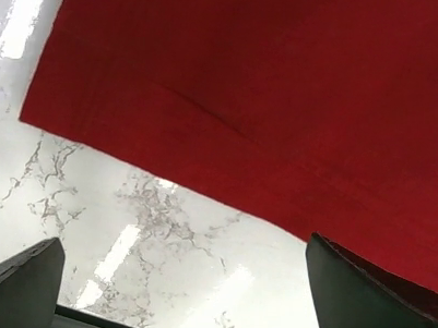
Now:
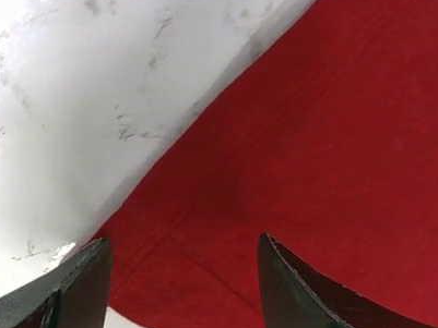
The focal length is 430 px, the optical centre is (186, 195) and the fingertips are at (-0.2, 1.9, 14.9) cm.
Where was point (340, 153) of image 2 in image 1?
out of view
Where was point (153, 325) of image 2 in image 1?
[134, 159]
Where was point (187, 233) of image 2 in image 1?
[134, 49]
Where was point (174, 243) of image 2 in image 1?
[124, 63]
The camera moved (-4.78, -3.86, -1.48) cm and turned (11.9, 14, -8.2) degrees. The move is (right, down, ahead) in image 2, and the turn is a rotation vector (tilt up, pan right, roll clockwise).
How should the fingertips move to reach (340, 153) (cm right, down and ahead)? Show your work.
Same point in image 1: out of view, so can't triangulate
Estimated depth ≈ 15.7 cm
Right of the camera = (x - centre x) · depth / focal length = (340 - 186) · 15.7 / 430 = 5.6 cm
Down from the camera = (y - centre y) · depth / focal length = (153 - 195) · 15.7 / 430 = -1.5 cm
From the fingertips = (right, down, depth) - fingertips = (5.6, -1.5, 15.7) - (-0.2, 1.9, 14.9) = (5.8, -3.4, 0.8) cm
Between the fingers? no
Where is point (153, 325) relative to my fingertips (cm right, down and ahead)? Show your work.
Same point in image 1: (134, 159)
Lens distortion: small
Without the rotation = (134, 159) rotated by (-11.9, -14, 8.2) degrees = (21, 234)
Parallax in x = 21 - 153 = -132 px
Pixels from centre = 21 - 186 = -165 px
Depth = (focal length · move right - pixels from centre · move ahead) / parallax = (430 · (-4.78) - (-165) · (-1.48)) / (-132) = (-2055.4 - 244.2) / (-132) = -2299.6 / (-132) = 17.4 cm
Right of the camera = (x - centre x) · depth / focal length = (153 - 186) · 17.4 / 430 = -1.3 cm
Down from the camera = (y - centre y) · depth / focal length = (325 - 195) · 17.4 / 430 = 5.3 cm
From the fingertips = (right, down, depth) - fingertips = (-1.3, 5.3, 17.4) - (-0.2, 1.9, 14.9) = (-1.1, 3.4, 2.5) cm
Between the fingers? no
